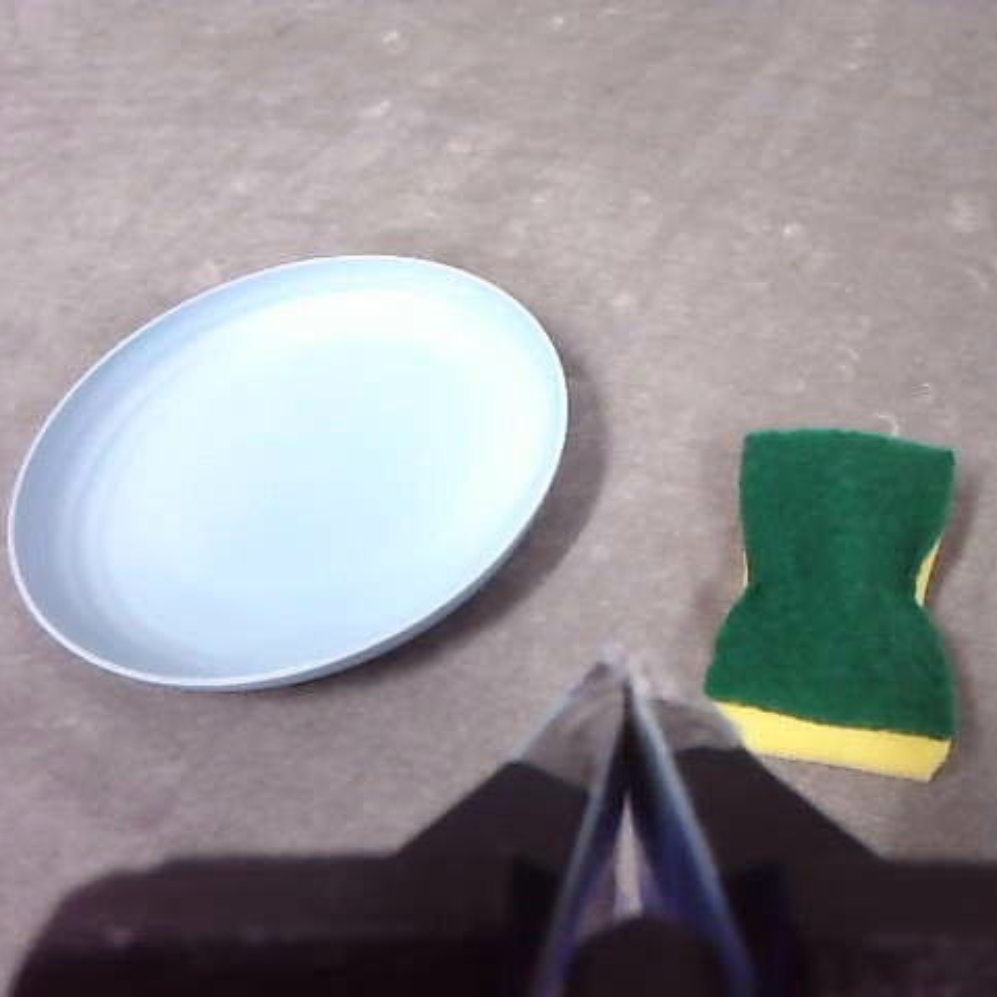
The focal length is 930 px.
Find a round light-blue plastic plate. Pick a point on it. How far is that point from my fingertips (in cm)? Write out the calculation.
Where the fingertips would meet: pixel (628, 676), depth ≈ 13.4 cm
Round light-blue plastic plate: pixel (291, 468), depth ≈ 35.9 cm
Forward = object depth - fingertip depth = 35.9 - 13.4 = 22.5 cm
Right of the fingertips ≈ -12.9 cm
Down from the fingertips ≈ -3.6 cm
Straight-line distance = √(forward² + right² + down²) = √(22.5² + (-12.9)² + (-3.6)²) = 26.2 cm
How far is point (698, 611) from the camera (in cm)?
31.1
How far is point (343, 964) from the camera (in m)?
0.05
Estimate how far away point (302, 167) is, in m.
0.49
